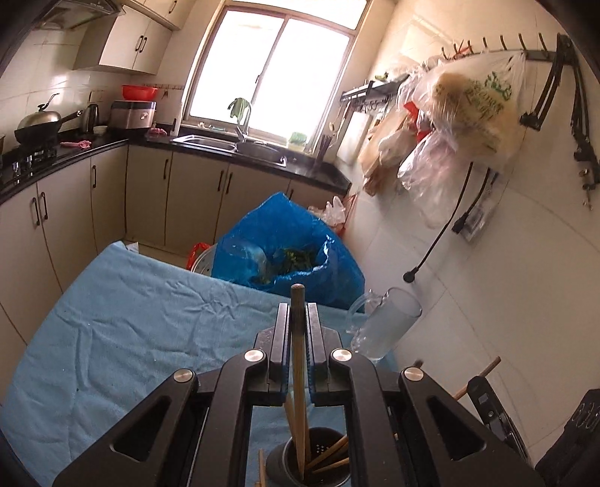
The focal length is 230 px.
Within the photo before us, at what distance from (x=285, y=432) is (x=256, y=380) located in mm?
286

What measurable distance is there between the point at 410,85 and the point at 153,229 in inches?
65.51

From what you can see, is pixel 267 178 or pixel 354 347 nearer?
pixel 354 347

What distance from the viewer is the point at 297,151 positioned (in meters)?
1.716

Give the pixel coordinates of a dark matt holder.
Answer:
(319, 465)

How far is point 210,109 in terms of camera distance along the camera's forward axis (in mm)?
1564

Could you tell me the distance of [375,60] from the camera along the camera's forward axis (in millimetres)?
1281

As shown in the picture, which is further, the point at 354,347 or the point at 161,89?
the point at 161,89

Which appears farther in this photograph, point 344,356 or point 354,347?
point 354,347

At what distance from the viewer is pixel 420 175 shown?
0.511 m

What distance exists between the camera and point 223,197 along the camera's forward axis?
1309mm

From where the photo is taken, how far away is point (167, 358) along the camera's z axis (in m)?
0.290

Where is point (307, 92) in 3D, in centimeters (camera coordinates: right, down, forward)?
(7.5, -126.2, 152.6)

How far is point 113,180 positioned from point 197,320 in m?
1.285

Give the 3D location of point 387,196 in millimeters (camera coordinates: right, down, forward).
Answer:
(366, -225, 878)

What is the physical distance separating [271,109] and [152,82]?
3.565 ft

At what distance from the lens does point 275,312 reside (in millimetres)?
461

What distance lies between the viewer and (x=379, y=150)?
0.756 meters
